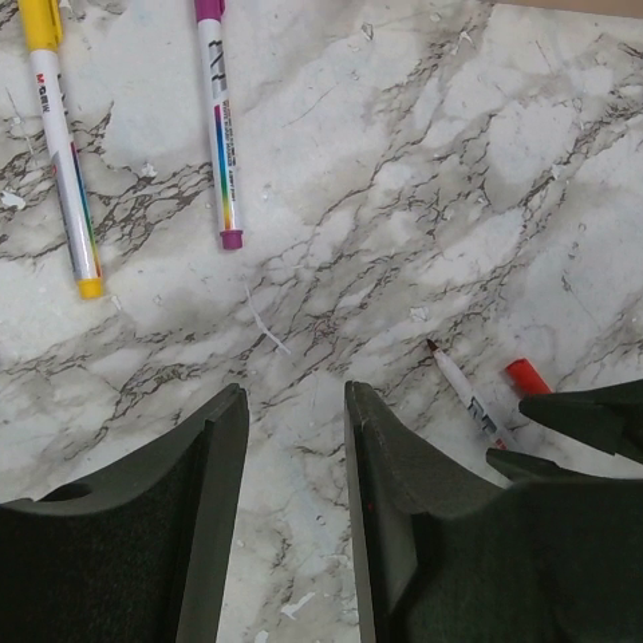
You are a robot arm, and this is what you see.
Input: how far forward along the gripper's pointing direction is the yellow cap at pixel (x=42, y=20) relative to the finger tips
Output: 0.145 metres
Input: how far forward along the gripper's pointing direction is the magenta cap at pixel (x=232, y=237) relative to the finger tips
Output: 0.100 metres
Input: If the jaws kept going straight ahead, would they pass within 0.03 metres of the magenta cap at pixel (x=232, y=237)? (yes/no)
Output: No
